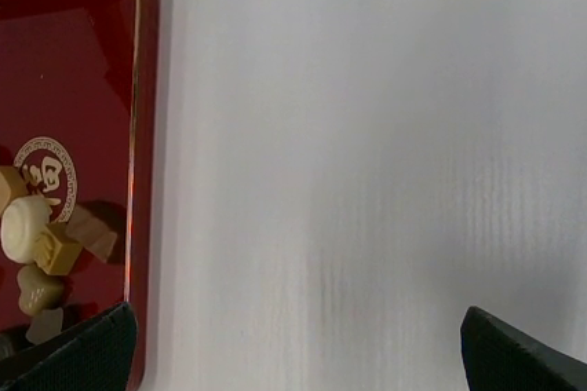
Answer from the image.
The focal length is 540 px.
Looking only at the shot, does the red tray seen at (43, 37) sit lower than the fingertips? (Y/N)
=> N.
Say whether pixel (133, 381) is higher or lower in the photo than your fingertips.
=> Lower.
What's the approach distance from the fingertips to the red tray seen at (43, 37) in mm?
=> 198mm.
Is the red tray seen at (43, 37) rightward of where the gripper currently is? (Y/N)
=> N.
